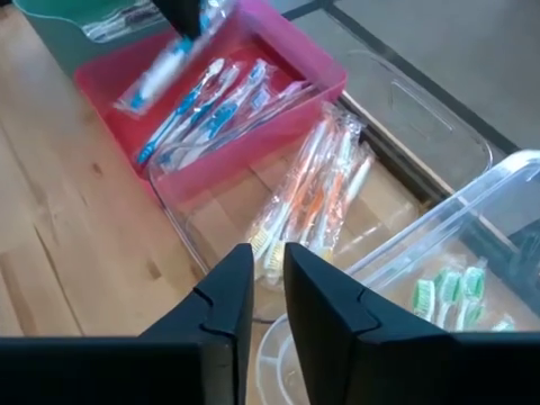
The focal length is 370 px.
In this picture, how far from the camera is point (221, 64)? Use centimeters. Estimated at 47.6 centimeters.
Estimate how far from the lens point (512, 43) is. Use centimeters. Roughly 189.4 centimeters from the viewpoint.
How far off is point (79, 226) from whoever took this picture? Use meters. I'd estimate 0.369 meters.
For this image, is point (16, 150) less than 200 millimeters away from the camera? no
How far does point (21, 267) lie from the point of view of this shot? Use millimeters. That's 343 millimeters.
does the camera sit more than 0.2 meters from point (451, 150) yes
